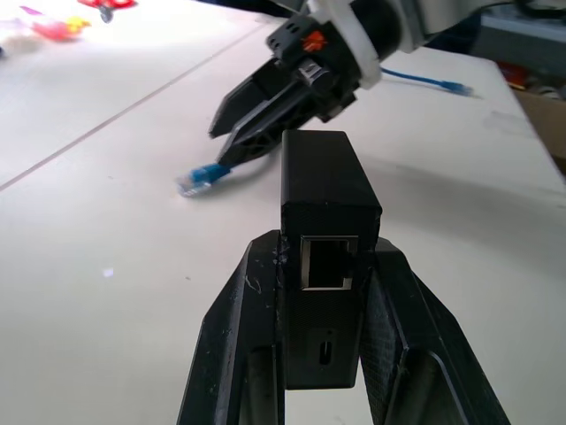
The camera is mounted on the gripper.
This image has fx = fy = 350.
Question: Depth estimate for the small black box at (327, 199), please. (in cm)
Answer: 7.5

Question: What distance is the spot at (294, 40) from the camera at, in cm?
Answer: 18.8

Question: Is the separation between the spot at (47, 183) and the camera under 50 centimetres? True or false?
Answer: true

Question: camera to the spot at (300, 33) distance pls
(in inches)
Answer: 7.4

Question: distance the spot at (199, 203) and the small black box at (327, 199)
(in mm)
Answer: 171

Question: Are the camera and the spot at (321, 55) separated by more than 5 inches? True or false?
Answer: true

